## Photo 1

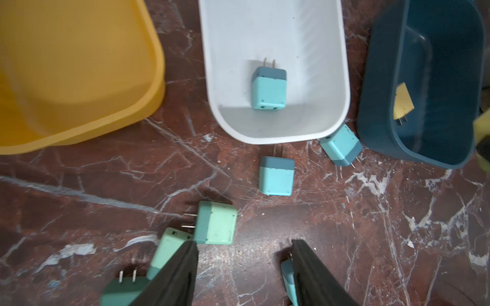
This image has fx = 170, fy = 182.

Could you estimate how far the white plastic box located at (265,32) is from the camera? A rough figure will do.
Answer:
~10 inches
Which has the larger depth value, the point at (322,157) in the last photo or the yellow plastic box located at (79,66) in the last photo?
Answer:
The point at (322,157) in the last photo
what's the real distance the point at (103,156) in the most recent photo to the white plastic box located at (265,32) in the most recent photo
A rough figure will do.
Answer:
~10 inches
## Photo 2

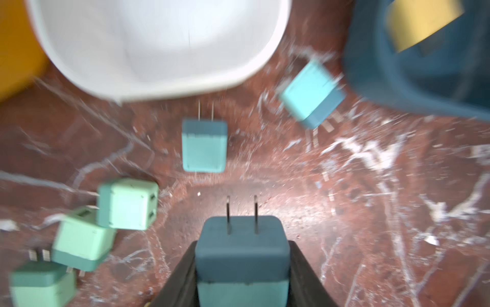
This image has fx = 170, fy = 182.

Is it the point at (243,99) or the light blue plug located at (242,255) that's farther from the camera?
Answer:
The point at (243,99)
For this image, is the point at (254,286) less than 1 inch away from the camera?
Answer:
No
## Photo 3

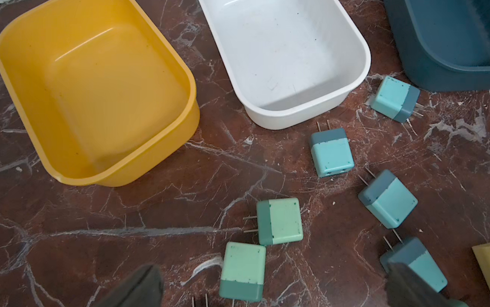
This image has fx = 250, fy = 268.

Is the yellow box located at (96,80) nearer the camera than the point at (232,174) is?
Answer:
No
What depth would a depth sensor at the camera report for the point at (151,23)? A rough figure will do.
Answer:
~12 inches
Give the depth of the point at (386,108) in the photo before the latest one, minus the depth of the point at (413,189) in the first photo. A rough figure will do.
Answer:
-5 inches
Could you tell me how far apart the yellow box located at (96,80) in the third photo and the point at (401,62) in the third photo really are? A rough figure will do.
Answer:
~17 inches
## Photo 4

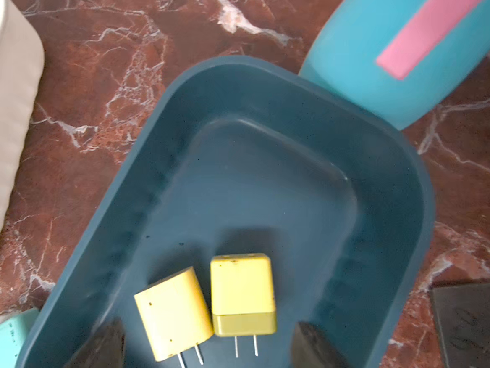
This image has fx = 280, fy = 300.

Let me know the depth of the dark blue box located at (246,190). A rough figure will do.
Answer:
~9 inches
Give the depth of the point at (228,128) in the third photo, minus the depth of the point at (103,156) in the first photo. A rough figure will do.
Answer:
5 inches
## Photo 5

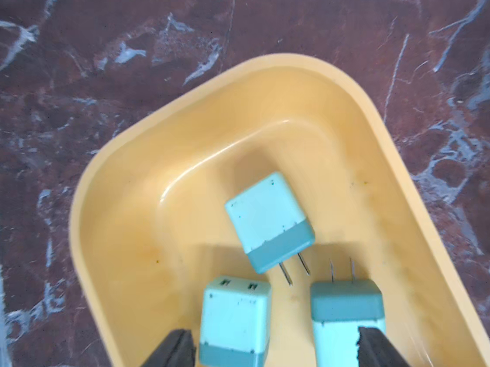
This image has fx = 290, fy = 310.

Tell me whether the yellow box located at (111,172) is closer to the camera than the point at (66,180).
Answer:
Yes
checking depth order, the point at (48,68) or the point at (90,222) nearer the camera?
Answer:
The point at (90,222)
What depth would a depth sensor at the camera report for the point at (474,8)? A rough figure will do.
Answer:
~7 inches
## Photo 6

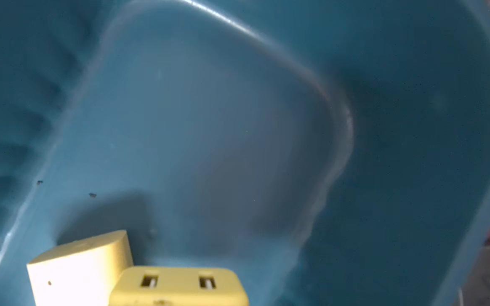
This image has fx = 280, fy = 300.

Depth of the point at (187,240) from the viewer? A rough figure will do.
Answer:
~6 inches
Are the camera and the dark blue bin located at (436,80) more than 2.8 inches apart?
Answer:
Yes
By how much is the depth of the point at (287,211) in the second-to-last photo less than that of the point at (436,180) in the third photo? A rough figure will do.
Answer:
4 inches
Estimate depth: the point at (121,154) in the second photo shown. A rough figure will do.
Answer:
~7 inches
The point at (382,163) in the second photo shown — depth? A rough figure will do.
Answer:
~8 inches
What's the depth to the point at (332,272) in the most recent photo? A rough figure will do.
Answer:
~6 inches
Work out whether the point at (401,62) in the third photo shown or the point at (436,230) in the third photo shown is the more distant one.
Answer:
The point at (401,62) in the third photo shown
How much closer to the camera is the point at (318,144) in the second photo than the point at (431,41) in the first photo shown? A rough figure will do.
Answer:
5 inches
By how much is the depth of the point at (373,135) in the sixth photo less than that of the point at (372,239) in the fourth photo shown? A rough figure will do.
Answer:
2 inches
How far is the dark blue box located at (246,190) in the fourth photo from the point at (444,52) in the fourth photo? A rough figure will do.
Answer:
~5 inches
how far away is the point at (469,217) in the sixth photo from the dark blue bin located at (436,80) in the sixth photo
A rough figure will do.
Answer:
~2 inches
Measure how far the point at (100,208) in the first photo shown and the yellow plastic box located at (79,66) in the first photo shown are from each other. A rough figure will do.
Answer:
~6 inches
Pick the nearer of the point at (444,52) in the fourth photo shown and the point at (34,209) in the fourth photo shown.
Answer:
The point at (444,52) in the fourth photo shown
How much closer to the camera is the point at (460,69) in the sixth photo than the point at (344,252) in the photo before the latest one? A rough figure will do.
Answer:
3 inches
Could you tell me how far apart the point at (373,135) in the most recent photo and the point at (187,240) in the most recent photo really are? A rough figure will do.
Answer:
~4 inches
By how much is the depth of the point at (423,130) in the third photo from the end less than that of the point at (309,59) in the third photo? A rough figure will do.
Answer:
4 inches
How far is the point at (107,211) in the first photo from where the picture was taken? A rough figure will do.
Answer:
~8 inches
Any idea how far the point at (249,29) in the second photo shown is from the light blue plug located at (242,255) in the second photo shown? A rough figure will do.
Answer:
~7 inches
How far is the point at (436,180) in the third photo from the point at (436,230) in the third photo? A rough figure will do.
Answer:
~2 inches
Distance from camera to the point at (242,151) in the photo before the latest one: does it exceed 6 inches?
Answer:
Yes
